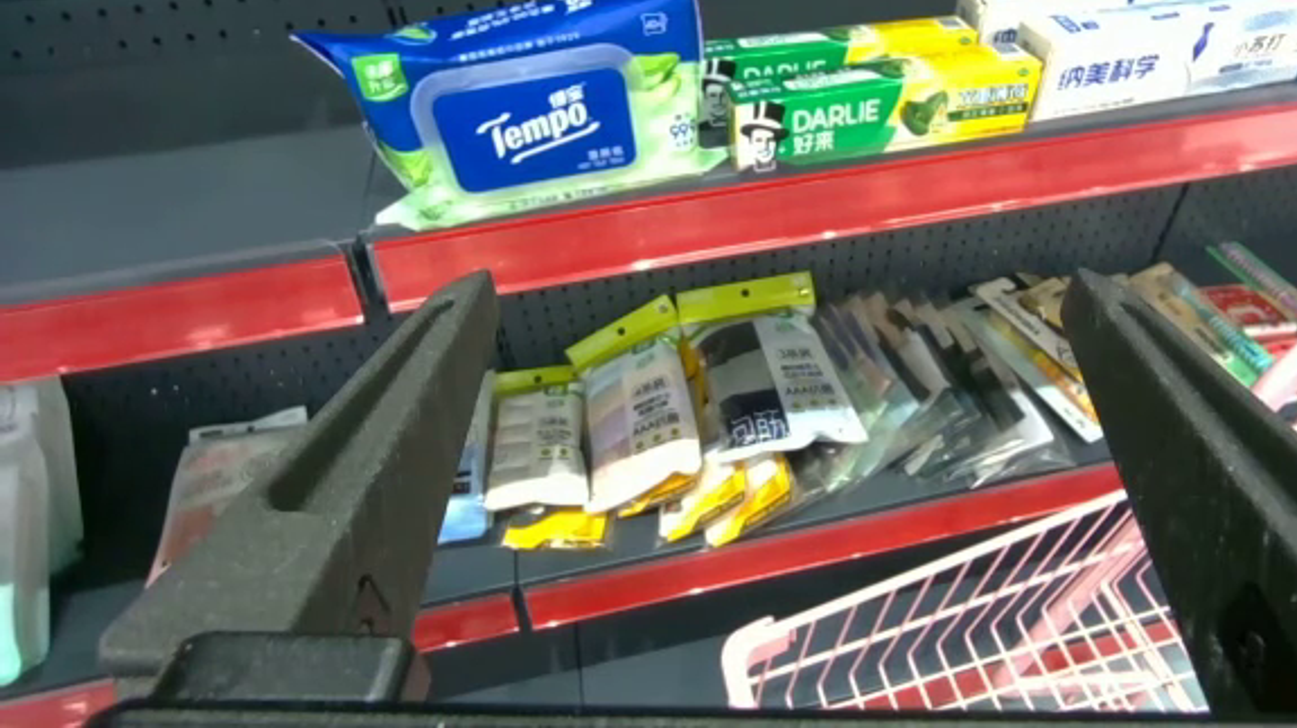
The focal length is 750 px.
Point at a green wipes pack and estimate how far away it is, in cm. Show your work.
Location: (528, 98)
Edges: (369, 130), (697, 68)
Apparent size = √((697 − 369)² + (130 − 68)²) = 334 px
Physical size ≈ 16.1 cm
Distance from the camera = focal length × physical size / apparent size = 750 × 16.1 / 334 = 36.2 cm
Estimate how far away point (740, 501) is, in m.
0.707
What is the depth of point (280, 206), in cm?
42.6
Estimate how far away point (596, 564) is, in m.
0.710
